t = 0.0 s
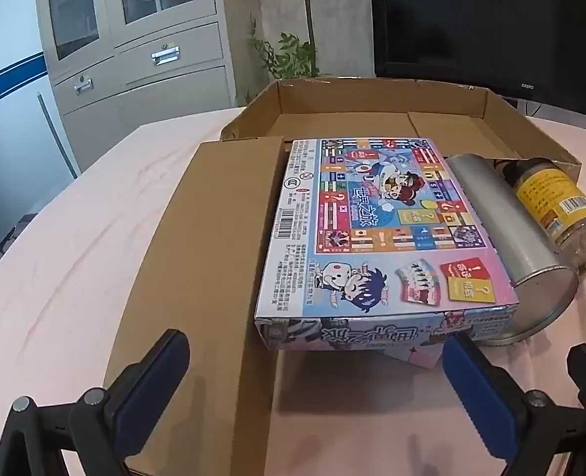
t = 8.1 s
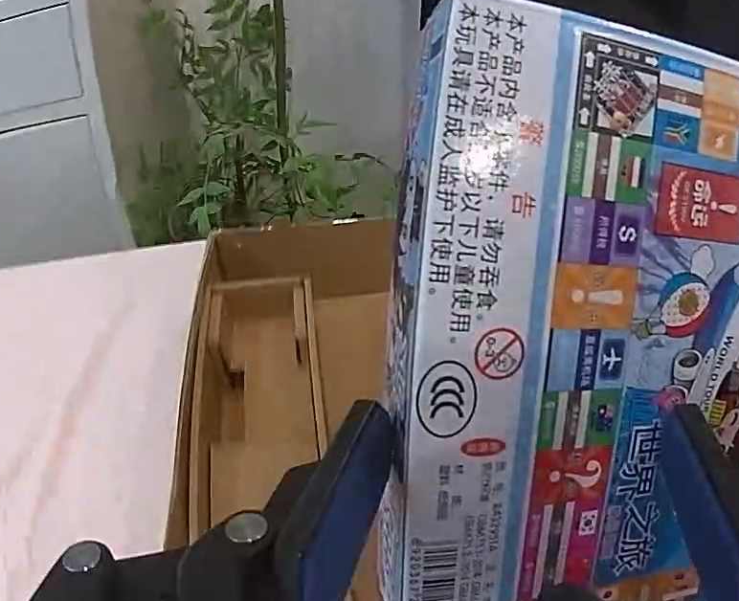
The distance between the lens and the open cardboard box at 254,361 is 42.8 cm.
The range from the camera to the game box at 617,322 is 11.3 cm.
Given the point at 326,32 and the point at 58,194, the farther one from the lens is the point at 326,32.
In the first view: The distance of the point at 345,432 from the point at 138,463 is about 12.5 cm.
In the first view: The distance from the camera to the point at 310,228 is 18.1 cm.
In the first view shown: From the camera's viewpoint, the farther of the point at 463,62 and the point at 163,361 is the point at 463,62.
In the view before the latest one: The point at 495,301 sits 12.6 cm from the camera.
